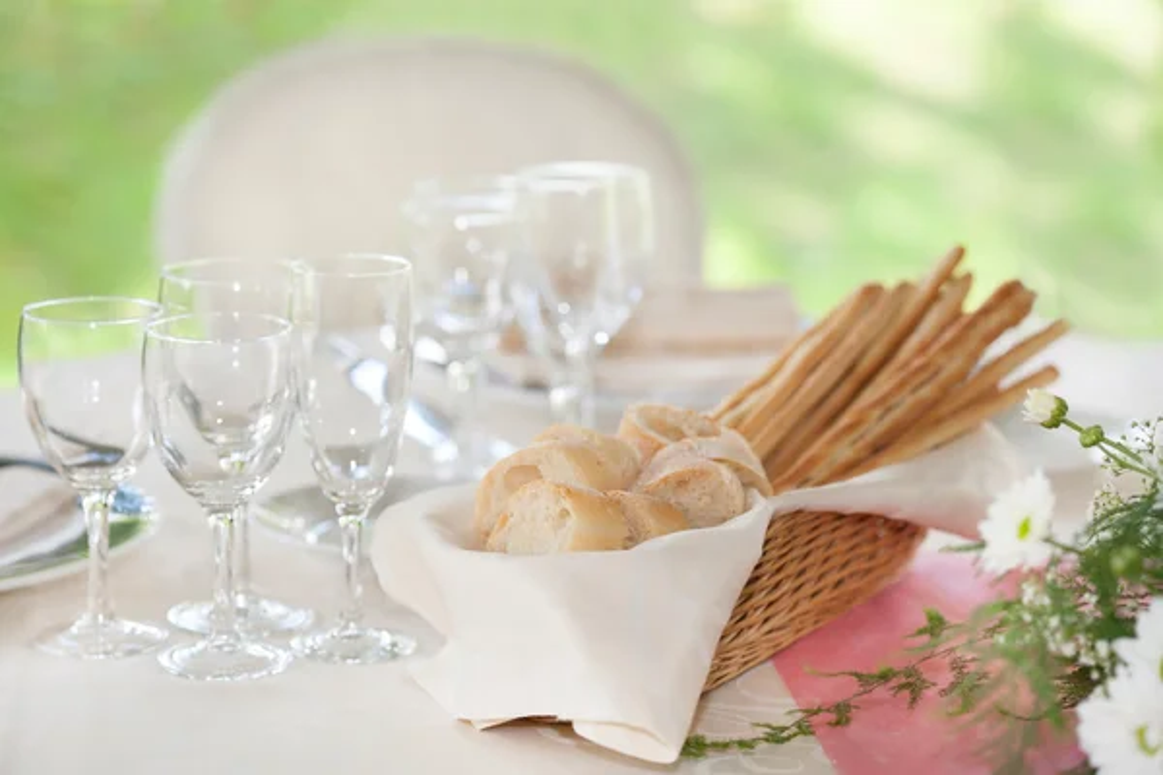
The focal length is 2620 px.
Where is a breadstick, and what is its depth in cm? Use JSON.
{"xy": [911, 388], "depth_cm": 131.5}
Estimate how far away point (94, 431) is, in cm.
120.6
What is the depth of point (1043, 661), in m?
1.001
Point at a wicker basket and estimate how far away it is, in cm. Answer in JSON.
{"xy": [809, 582], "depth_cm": 121.4}
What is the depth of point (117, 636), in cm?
121.8
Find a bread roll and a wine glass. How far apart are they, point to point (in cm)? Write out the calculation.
Bread roll: pixel (541, 467), depth ≈ 115.6 cm
Wine glass: pixel (353, 417), depth ≈ 118.2 cm
Gap in the image plane ≈ 8.8 cm
Depth gap = 118.2 − 115.6 = 2.6 cm
Distance = √(gap in the image plane² + depth gap²) = √(8.8² + 2.6²) = 9.2 cm
